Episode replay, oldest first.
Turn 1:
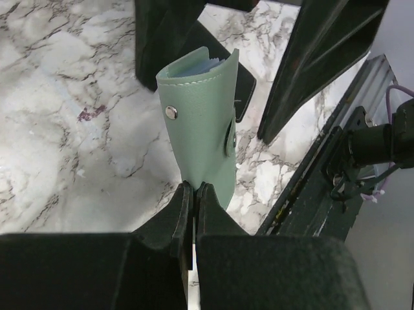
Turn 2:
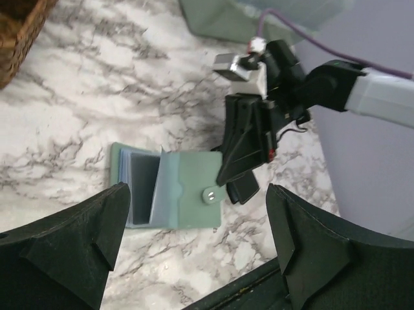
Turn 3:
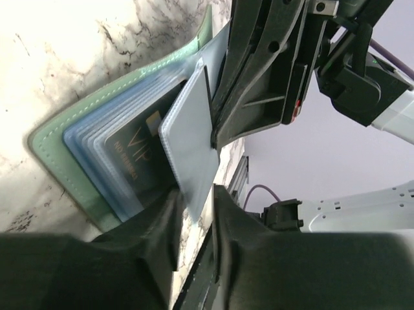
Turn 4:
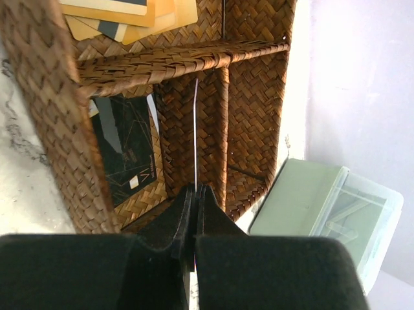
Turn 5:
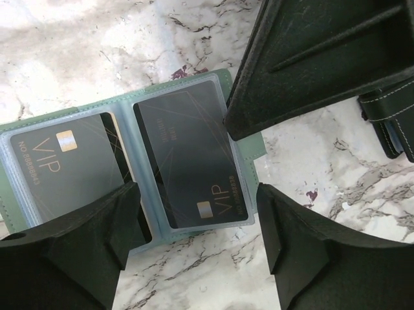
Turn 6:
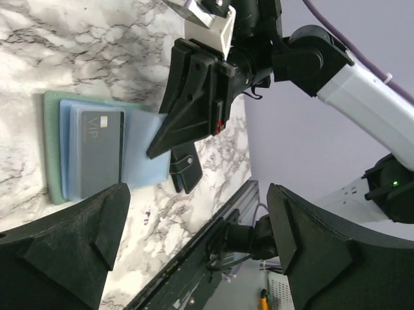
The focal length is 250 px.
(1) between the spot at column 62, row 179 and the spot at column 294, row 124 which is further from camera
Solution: The spot at column 294, row 124 is the more distant one.
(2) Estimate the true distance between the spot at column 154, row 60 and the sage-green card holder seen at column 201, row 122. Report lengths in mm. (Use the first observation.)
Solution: roughly 69 millimetres
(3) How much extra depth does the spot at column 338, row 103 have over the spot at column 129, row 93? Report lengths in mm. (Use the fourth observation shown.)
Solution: by 290 millimetres
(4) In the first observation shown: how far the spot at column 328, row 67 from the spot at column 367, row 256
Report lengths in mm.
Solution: Best guess: 411 millimetres.
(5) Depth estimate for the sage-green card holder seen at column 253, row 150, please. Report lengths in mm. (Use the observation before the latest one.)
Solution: About 177 millimetres.
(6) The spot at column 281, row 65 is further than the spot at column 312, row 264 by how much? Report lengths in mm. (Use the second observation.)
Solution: Close to 296 millimetres.
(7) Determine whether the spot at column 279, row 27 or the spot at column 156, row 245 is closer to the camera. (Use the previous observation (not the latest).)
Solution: I'd say the spot at column 279, row 27.
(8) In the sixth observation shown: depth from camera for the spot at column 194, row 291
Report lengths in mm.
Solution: The depth is 461 millimetres.
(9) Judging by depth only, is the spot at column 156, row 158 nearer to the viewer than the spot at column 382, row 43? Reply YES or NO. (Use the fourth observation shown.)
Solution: YES.
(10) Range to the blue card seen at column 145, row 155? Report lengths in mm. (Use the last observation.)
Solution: Estimated at 289 millimetres.
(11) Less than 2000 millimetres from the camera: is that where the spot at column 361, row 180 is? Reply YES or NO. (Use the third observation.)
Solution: YES.
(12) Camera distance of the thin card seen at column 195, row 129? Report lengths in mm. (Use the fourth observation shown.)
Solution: Roughly 196 millimetres from the viewpoint.
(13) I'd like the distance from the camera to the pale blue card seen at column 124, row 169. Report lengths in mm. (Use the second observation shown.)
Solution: That's 315 millimetres.
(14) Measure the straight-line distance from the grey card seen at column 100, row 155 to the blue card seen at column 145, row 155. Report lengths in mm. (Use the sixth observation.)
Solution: They're about 48 millimetres apart.
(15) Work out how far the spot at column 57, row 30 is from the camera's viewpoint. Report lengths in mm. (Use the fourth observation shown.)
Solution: 88 millimetres.
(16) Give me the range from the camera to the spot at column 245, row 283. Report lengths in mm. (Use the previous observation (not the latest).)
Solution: Estimated at 196 millimetres.
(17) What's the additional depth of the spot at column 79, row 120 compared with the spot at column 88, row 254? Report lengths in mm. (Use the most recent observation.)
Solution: I'd say 135 millimetres.
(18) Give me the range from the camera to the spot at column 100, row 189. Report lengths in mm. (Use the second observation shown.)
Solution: Roughly 296 millimetres from the viewpoint.
